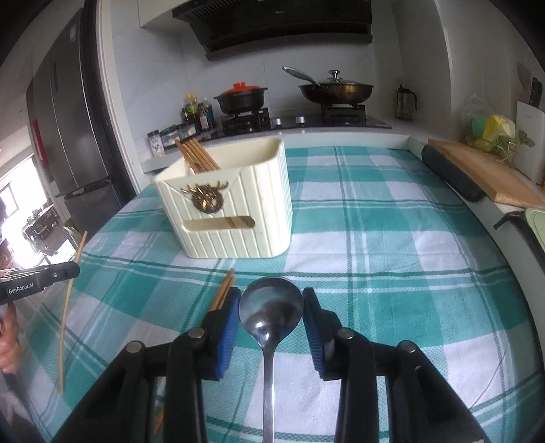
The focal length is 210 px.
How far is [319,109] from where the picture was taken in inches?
41.57

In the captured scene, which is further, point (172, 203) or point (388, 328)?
point (172, 203)

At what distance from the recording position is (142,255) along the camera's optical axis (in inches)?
12.61

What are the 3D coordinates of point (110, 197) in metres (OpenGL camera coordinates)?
(-0.827, 0.140, -0.851)

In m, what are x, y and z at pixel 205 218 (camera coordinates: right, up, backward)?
(-0.081, 0.004, -0.247)

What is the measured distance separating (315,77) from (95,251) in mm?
1224

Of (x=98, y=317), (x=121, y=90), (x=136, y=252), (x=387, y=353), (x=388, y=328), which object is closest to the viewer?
(x=387, y=353)

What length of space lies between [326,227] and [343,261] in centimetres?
7.4

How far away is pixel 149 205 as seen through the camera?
19.63 inches

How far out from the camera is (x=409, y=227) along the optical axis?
0.275 m

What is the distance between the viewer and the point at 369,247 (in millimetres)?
259

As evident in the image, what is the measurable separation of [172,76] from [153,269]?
1160 mm

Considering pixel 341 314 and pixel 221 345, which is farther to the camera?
pixel 341 314

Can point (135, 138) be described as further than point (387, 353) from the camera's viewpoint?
Yes

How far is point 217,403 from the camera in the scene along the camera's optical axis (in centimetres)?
12.7

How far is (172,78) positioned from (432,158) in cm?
126.0

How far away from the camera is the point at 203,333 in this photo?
7.3 centimetres

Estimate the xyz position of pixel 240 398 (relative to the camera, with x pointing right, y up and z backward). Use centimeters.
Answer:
(-2.7, -14.8, -13.1)

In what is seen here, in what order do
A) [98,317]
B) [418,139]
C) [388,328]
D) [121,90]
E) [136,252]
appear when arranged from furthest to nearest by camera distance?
[121,90]
[418,139]
[136,252]
[98,317]
[388,328]

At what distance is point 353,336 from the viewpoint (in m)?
0.073

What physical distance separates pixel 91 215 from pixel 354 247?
1.453m

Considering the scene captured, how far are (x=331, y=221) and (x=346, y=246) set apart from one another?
6.0 cm

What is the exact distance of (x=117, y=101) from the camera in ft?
1.915
